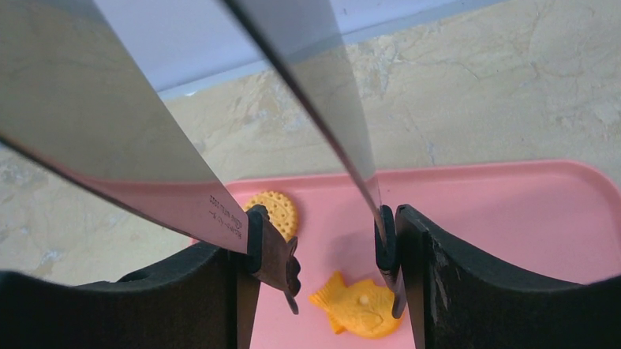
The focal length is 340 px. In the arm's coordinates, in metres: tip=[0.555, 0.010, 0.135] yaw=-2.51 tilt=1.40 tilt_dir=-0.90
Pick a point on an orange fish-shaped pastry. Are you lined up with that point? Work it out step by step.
Orange fish-shaped pastry: pixel (355, 304)
Where the gripper would land if it went straight down: (367, 268)
Offset right in the image ≈ -0.007 m
Offset up in the image ≈ -0.025 m
Image right, in the arm's axes = (cos(yaw), sin(yaw)) = (cos(-2.51), sin(-2.51)) = (-0.807, -0.590)
Image up, in the arm's axes = (-sin(yaw), cos(yaw)) = (0.590, -0.807)
Move = offset right × image right + offset up × image up = -0.007 × (-0.807, -0.590) + (-0.025) × (0.590, -0.807) = (-0.009, 0.024) m
Goal = tip + move = (0.555, 0.010) + (-0.009, 0.024) = (0.546, 0.034) m
Distance to move = √((-0.009)² + 0.024²) = 0.026 m
Lined up (within 0.02 m)? 0.026 ≥ 0.02, so no
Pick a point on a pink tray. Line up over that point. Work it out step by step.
Pink tray: pixel (539, 212)
Where the gripper would land if it went straight down: (367, 268)
Offset right in the image ≈ 0.120 m
Offset up in the image ≈ 0.030 m
Image right, in the arm's axes = (cos(yaw), sin(yaw)) = (cos(-2.51), sin(-2.51)) = (-0.807, -0.590)
Image up, in the arm's axes = (-sin(yaw), cos(yaw)) = (0.590, -0.807)
Move = offset right × image right + offset up × image up = 0.120 × (-0.807, -0.590) + 0.030 × (0.590, -0.807) = (-0.079, -0.095) m
Goal = tip + move = (0.555, 0.010) + (-0.079, -0.095) = (0.476, -0.085) m
Distance to move = √((-0.079)² + (-0.095)²) = 0.124 m
Lined up to begin with (within 0.02 m)? 0.124 ≥ 0.02, so no
